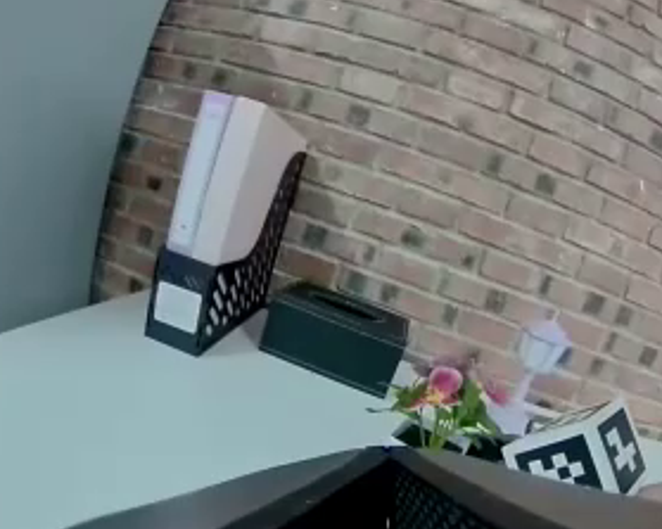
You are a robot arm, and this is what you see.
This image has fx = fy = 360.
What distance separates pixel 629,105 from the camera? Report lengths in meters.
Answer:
0.515
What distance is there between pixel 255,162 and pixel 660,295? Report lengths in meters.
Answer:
0.800
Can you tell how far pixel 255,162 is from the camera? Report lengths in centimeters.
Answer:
44.8
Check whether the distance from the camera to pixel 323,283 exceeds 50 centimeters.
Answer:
yes
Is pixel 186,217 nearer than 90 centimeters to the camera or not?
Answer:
yes
